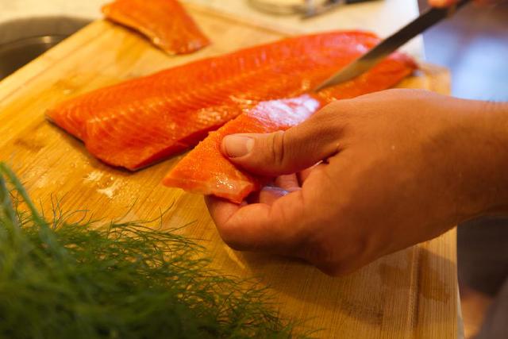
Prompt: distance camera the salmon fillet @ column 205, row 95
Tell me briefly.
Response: Approximately 48.7 cm.

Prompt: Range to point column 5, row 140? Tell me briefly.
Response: 45.3 cm or so.

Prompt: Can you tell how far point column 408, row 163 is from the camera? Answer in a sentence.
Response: I'd estimate 34.4 cm.

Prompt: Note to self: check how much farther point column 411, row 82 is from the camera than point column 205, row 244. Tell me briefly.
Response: by 13.0 cm

